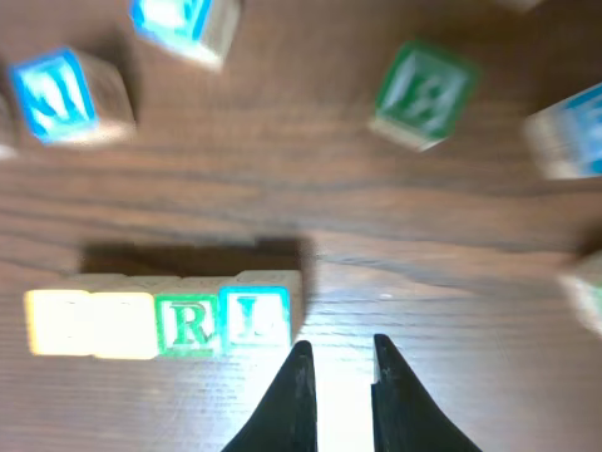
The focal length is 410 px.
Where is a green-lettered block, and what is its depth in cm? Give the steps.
Location: (191, 325)
Opposite edges: (156, 317), (220, 317)
Size in pixels = 220 − 156 = 64 px
Physical size ≈ 2.9 cm
Depth = focal length × physical size / size in pixels = 410 × 2.9 / 64 = 18.6 cm
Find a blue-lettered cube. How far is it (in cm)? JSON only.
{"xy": [68, 83], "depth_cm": 17.1}
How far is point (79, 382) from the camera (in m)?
0.22
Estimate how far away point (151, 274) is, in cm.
20.9
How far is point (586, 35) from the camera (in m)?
0.17
